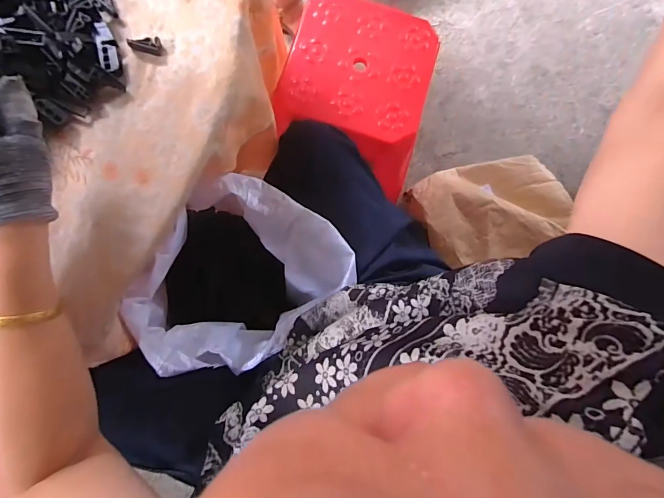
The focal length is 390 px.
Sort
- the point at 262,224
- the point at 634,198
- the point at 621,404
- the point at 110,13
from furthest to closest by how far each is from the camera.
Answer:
the point at 262,224 > the point at 110,13 > the point at 634,198 > the point at 621,404

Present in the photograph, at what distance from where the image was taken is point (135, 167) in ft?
1.210

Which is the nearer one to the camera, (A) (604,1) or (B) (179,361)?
(B) (179,361)

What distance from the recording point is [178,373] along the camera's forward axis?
48.5 cm

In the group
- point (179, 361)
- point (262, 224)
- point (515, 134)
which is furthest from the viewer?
point (515, 134)

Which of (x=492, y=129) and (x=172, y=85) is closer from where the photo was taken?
(x=172, y=85)

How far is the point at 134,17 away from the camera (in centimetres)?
38.6

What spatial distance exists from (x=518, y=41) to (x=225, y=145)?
3.884 feet

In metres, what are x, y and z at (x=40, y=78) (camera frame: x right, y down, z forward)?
(-0.259, -0.152, 0.348)

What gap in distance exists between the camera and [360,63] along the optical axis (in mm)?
735

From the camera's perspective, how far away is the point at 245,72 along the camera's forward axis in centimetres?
41.2

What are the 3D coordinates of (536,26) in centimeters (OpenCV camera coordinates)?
(64.3, -69.9, 123.2)

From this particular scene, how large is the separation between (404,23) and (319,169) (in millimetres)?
393

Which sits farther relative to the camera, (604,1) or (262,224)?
(604,1)

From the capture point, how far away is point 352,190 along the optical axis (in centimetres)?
58.0

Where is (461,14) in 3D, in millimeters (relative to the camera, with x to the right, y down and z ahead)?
(411, -740, 1237)

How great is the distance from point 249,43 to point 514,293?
366mm

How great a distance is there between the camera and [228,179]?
54.6cm

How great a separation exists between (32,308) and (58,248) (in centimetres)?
7.6

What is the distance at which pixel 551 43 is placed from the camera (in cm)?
122.7

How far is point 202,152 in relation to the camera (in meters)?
0.380

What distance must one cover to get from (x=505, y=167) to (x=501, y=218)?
17.0 cm

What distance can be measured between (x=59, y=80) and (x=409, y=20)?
629 millimetres
